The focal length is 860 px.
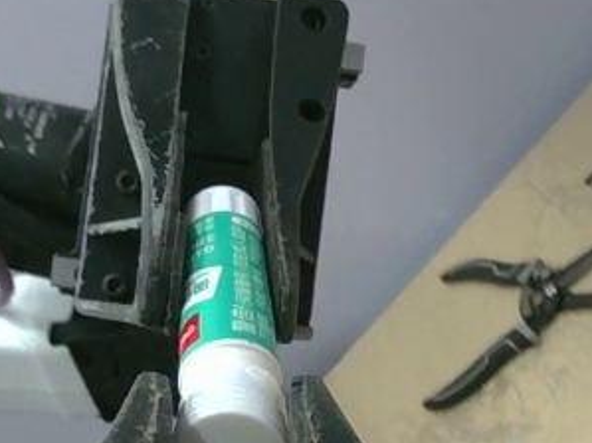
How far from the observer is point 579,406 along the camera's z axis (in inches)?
21.44

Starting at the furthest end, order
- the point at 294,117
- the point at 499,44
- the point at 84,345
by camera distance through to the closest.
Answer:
the point at 499,44 > the point at 84,345 > the point at 294,117

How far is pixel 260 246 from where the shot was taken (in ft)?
0.627

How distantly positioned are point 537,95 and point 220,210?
627 mm

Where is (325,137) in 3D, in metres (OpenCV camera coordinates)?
(0.008, -0.024, 0.251)

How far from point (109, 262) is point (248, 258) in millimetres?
72

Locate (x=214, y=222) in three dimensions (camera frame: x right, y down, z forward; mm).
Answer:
(-18, 0, 192)

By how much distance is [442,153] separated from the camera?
30.64 inches

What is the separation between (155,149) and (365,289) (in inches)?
24.54

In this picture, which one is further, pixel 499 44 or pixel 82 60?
pixel 499 44

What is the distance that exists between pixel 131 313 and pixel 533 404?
419mm

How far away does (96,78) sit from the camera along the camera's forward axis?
69.5 cm

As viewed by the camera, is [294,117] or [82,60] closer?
[294,117]

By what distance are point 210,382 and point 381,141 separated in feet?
2.112

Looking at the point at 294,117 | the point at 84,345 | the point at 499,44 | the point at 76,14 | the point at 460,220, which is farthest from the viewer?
the point at 460,220

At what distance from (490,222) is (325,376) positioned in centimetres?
23.6

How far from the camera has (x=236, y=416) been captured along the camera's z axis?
0.120m

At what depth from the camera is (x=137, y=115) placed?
220 millimetres

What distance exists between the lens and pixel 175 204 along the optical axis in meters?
0.195

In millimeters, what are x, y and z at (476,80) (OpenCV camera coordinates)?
(152, -119, 757)

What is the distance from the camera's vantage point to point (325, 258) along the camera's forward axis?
0.804m

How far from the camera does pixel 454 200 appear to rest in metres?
0.798

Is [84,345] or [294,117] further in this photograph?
[84,345]
